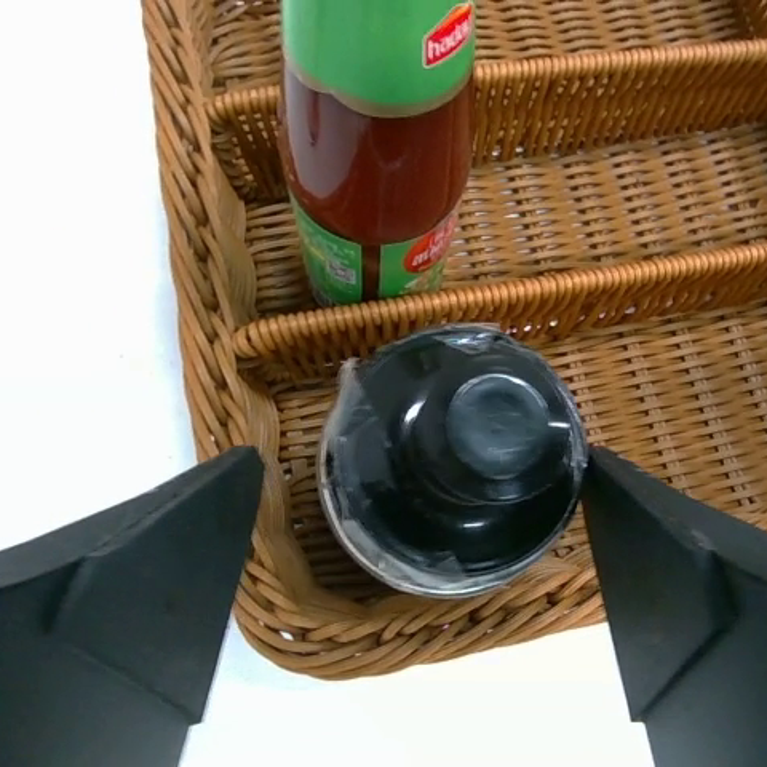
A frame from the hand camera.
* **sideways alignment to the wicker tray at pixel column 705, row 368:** Right: 12 cm.
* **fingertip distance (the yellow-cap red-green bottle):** 7 cm.
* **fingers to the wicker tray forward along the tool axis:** 9 cm.
